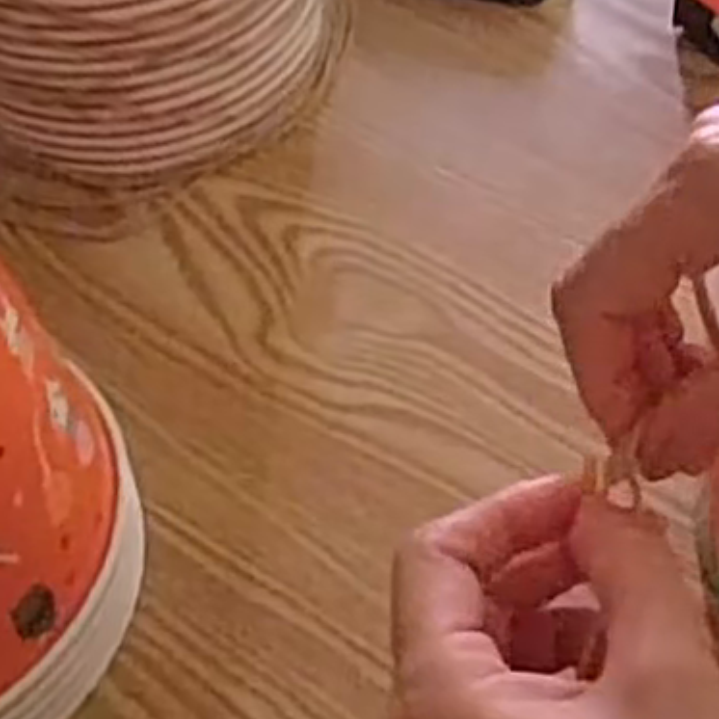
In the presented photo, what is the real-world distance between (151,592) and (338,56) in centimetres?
25.8

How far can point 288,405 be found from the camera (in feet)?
1.633

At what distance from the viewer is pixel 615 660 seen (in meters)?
0.258

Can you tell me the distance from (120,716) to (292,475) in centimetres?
9.8

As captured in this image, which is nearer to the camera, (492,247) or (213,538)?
(213,538)

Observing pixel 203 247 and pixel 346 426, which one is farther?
pixel 203 247

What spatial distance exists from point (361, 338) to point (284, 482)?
67mm

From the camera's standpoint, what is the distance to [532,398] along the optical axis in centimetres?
49.3

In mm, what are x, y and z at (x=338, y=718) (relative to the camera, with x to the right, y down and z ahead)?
(-6, 110, 426)

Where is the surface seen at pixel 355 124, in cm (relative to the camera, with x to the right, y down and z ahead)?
(-0.1, -9.8, 57.8)

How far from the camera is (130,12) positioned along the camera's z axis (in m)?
0.510

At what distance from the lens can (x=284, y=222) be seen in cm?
54.8

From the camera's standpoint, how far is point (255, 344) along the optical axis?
51.6cm

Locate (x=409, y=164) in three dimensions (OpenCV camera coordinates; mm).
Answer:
(21, -79, 563)

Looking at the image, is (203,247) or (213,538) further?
(203,247)

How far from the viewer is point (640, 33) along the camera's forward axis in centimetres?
59.9

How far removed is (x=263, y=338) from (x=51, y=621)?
14.9 cm

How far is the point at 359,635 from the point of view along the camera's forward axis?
442 mm

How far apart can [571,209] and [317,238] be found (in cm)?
10.1

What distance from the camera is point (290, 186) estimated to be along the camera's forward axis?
55.9 cm

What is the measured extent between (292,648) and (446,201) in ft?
0.650
